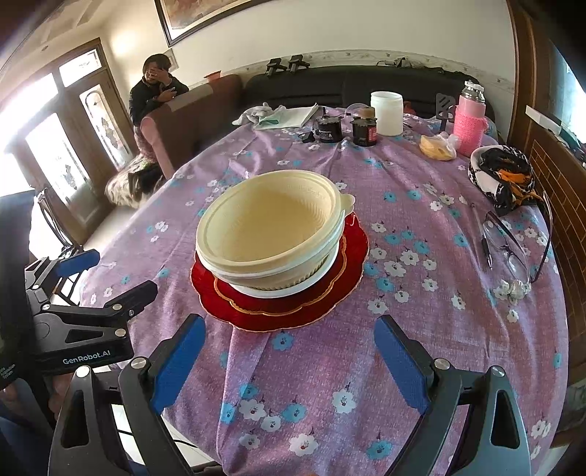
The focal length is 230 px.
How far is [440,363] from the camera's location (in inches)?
2.66

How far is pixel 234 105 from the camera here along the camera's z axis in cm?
156.8

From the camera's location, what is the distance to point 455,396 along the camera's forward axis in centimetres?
4.9

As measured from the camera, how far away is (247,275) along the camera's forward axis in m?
0.168

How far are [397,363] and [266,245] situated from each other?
0.177 meters

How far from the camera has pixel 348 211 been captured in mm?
195

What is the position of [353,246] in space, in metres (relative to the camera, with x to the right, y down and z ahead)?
(0.072, -0.006, 0.242)

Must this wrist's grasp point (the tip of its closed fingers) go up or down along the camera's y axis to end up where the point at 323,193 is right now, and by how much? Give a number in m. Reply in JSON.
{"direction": "up", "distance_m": 0.095}

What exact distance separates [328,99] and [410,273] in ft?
4.978

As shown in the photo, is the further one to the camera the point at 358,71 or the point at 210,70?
the point at 210,70

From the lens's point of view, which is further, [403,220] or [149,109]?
[149,109]

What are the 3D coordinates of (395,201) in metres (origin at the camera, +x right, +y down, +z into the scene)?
(0.170, -0.081, 0.324)

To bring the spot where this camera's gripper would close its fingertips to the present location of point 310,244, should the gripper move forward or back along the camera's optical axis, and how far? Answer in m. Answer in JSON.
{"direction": "forward", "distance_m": 0.040}

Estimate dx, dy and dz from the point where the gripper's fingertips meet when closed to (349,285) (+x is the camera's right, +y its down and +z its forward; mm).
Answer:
(56, -5, 77)

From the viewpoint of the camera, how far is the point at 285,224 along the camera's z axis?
250 millimetres

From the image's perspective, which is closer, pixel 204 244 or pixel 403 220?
pixel 204 244

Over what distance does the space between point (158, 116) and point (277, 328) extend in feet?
5.017

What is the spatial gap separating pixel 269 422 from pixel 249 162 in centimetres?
49.7

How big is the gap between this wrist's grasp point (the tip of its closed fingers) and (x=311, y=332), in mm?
110

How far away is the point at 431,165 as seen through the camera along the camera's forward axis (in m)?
0.358

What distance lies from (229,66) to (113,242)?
1.984 metres

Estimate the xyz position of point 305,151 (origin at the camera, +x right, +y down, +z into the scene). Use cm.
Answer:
(3.7, -23.2, 48.2)

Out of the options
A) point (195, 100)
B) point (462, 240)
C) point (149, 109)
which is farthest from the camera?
point (195, 100)

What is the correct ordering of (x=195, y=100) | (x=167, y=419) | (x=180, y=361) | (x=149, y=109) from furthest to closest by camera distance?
(x=195, y=100)
(x=149, y=109)
(x=167, y=419)
(x=180, y=361)

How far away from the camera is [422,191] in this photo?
1.049 ft

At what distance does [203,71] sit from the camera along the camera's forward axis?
5.048 feet

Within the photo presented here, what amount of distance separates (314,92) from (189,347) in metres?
1.700
